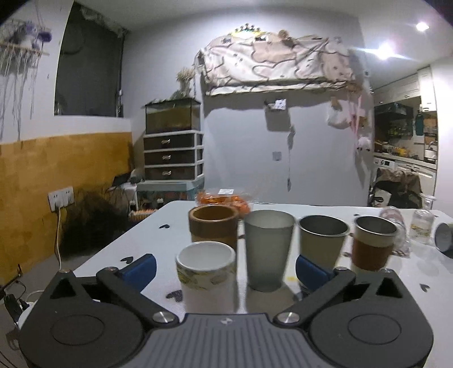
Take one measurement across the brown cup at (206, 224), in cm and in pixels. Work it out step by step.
Real size ~ 6.7 cm
Edge pixels: (188, 223), (237, 227)
Size in the image = sqrt((237 - 188)**2 + (227 - 223)**2) = 49 px
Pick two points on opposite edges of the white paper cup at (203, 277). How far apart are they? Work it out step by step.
Real size ~ 6.3 cm
Edge pixels: (178, 278), (236, 276)
Size in the image = sqrt((236 - 178)**2 + (278 - 276)**2) = 58 px
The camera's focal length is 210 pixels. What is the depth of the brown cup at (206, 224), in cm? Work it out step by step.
Distance = focal length * real size / size in the image = 210 * 6.7 / 49 = 28.7 cm
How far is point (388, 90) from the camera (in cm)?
202.9
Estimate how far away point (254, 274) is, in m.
0.305
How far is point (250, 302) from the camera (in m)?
0.288
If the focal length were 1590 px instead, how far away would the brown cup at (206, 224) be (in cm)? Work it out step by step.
Distance = focal length * real size / size in the image = 1590 * 6.7 / 49 = 217.4 cm
